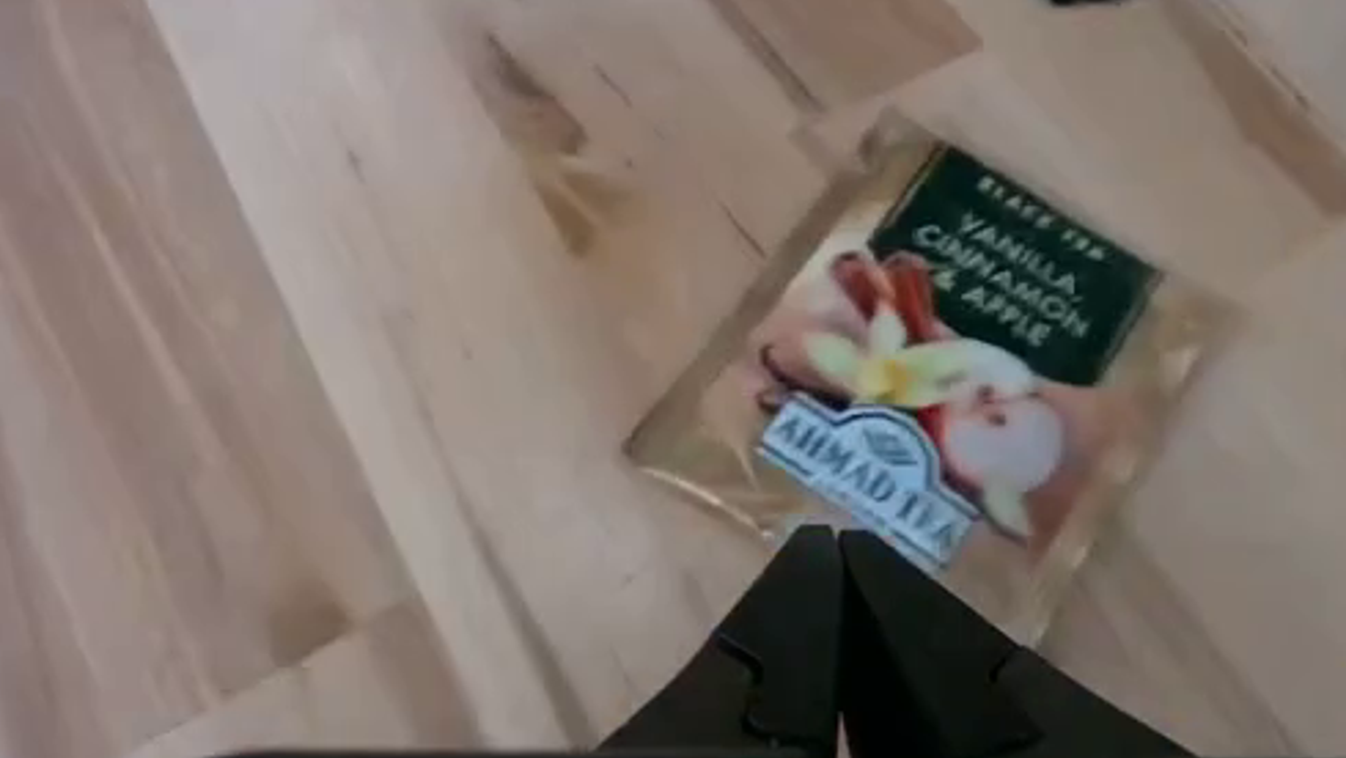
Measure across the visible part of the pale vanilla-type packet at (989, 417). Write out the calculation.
True size ≈ 6.5 cm
Endpoints: (759, 281), (1118, 493)
Apparent size = √((1118 - 759)² + (493 - 281)²) = 417 px
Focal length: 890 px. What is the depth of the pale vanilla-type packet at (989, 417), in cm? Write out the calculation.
Depth = focal length × true size / apparent size = 890 × 6.5 / 417 = 13.9 cm
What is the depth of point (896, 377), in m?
0.14
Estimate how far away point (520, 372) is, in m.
0.14
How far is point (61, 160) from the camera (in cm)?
14.9
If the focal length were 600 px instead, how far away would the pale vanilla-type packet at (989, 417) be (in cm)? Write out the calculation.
Depth = focal length × true size / apparent size = 600 × 6.5 / 417 = 9.4 cm
